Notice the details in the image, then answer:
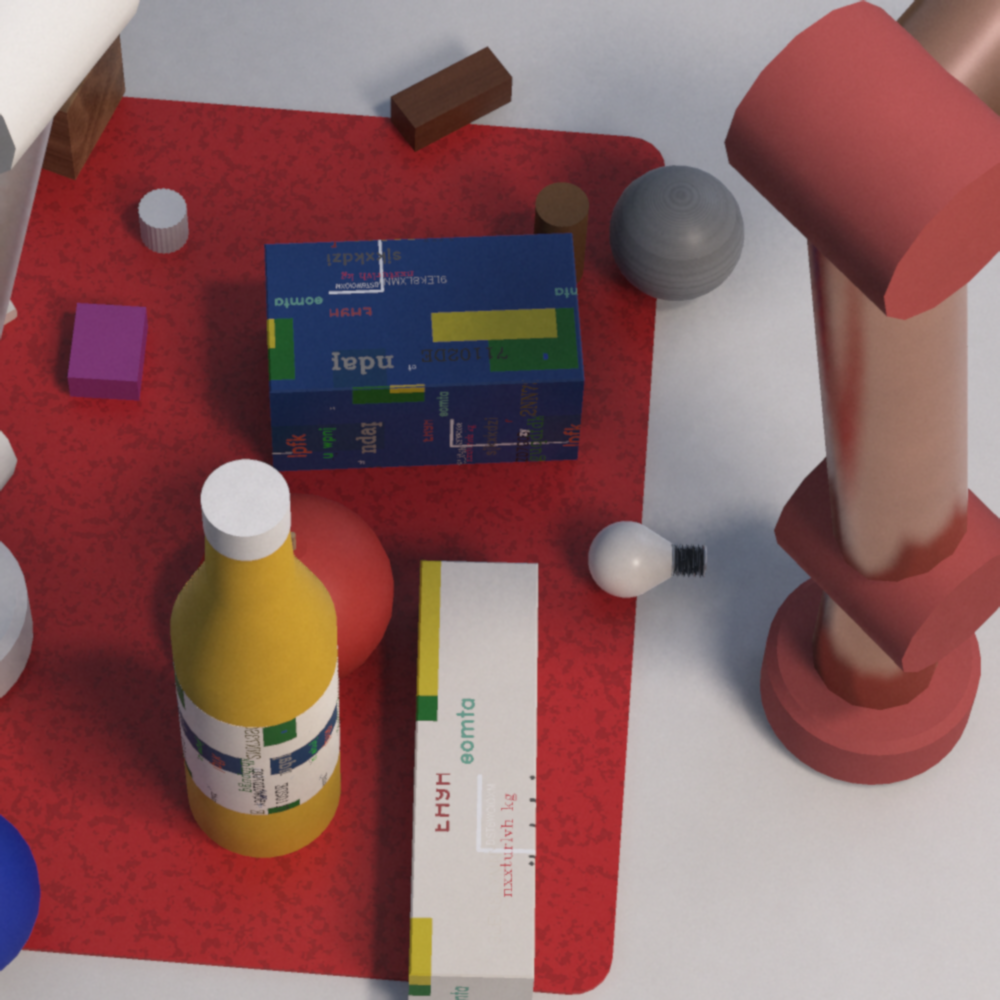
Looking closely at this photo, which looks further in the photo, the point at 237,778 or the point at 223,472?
the point at 237,778

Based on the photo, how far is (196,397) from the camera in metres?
1.56

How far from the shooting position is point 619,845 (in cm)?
146.6

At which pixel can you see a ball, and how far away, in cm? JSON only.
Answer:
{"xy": [676, 233], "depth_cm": 154.5}

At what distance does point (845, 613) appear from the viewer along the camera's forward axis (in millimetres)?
1411

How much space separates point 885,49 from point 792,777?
45.7 centimetres

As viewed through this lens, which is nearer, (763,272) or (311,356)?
(311,356)

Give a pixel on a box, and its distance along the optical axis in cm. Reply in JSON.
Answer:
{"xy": [423, 351], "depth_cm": 150.0}

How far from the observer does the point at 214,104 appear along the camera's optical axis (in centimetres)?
163.4

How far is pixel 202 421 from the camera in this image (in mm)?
1556

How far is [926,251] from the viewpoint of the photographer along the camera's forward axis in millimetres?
1089

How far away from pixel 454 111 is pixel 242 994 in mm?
408

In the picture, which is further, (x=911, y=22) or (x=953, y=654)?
(x=953, y=654)

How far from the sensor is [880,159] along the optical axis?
108.2cm

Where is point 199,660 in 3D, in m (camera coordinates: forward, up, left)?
(1.336, -0.057, 0.107)

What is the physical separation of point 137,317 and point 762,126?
0.51 metres

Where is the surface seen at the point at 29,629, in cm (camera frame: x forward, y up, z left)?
(148.8, -5.1, 18.6)

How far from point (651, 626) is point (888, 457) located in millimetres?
275

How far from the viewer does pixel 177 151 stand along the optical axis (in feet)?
5.32
